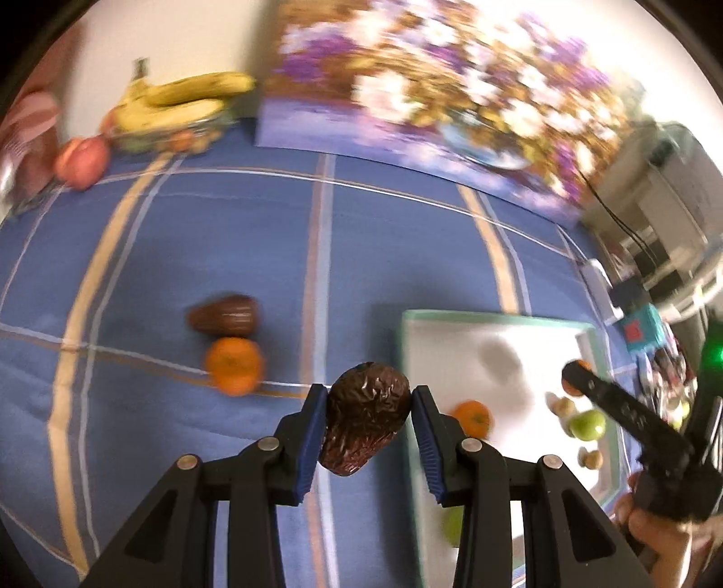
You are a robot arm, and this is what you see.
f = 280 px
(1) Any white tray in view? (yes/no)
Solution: yes
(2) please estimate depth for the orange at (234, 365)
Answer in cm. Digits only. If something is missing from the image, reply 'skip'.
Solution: 15.8
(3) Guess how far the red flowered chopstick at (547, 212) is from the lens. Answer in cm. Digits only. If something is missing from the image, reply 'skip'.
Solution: skip
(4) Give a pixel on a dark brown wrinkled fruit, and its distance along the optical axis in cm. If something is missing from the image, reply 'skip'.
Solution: (364, 421), 10.9 cm
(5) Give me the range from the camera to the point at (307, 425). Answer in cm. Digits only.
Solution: 8.4
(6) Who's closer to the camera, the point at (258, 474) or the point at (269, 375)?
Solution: point at (258, 474)
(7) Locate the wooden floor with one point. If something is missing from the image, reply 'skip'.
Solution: skip
